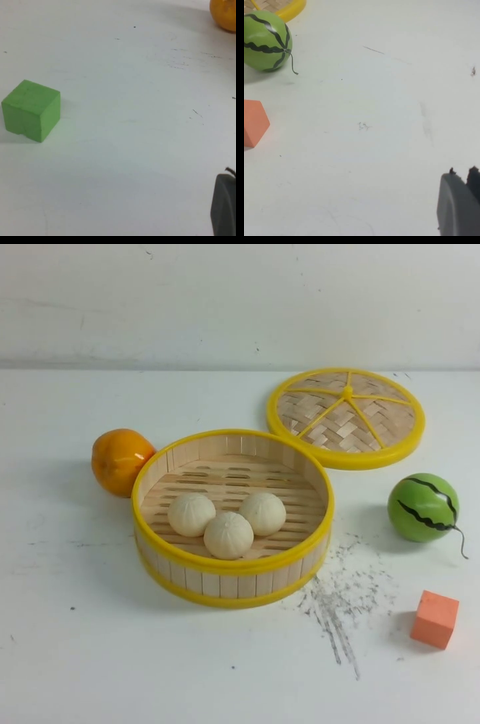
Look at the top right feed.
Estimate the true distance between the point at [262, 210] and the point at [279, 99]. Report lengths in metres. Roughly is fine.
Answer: 0.15
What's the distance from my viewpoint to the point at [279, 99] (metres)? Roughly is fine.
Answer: 0.37
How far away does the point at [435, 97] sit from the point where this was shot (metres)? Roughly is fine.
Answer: 0.34
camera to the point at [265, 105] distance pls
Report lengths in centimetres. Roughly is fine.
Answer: 36
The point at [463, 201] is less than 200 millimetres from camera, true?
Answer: Yes.
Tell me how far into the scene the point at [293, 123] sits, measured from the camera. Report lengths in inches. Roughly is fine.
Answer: 13
